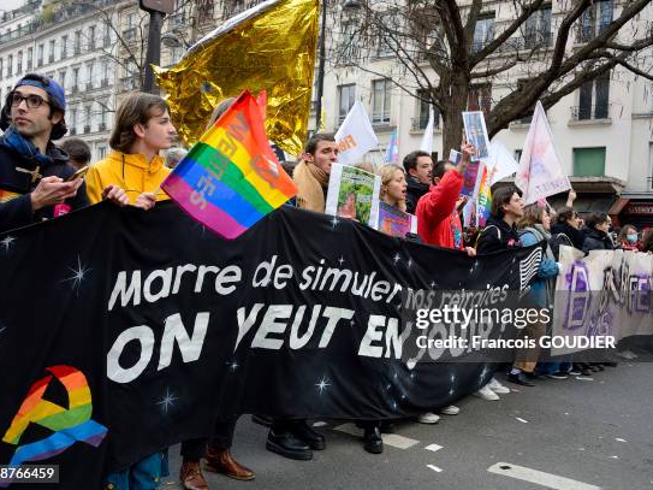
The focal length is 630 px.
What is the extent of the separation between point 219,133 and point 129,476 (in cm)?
161

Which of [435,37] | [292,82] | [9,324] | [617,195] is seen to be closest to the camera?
[9,324]

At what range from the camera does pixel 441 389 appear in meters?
4.94

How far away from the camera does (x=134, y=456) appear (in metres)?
2.81

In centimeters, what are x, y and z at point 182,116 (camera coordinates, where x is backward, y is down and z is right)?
(-506, -103, -116)

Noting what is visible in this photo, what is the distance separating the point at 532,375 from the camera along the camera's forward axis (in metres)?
6.77

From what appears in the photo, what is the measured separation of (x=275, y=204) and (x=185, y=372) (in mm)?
1023

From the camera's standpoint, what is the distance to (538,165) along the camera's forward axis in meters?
6.81

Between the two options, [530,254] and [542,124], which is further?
[542,124]

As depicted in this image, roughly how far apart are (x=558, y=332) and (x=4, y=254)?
5.79 meters

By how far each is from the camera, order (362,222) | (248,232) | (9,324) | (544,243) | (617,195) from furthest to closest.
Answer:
(617,195), (544,243), (362,222), (248,232), (9,324)

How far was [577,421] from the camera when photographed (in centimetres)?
503

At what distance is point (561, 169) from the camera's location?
6711 millimetres

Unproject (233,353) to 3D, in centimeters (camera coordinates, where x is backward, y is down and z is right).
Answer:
(-337, 58, -50)

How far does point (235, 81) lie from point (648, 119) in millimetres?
23976

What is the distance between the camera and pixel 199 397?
318cm

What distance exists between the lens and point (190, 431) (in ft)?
10.3

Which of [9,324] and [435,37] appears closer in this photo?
[9,324]

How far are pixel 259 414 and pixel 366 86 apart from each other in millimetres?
28816

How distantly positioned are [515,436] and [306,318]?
1943 mm

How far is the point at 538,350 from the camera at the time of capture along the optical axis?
6.48 metres

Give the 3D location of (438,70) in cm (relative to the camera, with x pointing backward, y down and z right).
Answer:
(-1347, -375, 240)

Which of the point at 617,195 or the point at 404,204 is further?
the point at 617,195
